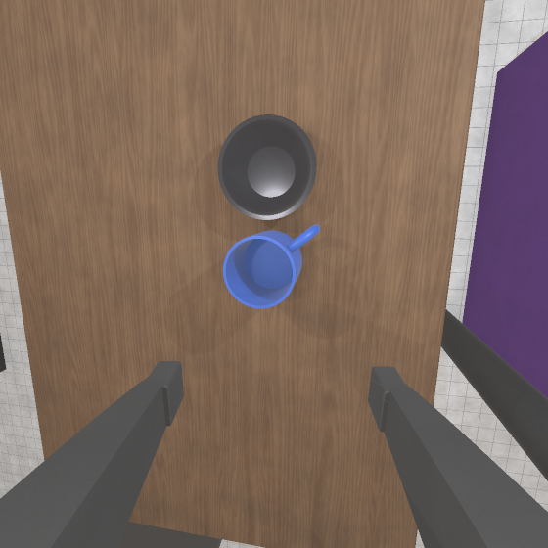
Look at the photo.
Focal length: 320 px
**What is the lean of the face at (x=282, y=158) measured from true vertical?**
Roughly 90 deg.

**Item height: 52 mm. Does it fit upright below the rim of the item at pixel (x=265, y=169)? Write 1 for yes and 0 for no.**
0

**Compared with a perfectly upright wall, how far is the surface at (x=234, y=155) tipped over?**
Roughly 35 deg.

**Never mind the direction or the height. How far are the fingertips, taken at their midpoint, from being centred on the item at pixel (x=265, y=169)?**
Roughly 131 mm.

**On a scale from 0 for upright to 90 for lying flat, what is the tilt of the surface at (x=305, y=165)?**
Roughly 35 deg.

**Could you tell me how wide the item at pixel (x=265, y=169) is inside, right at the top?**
Roughly 101 mm.

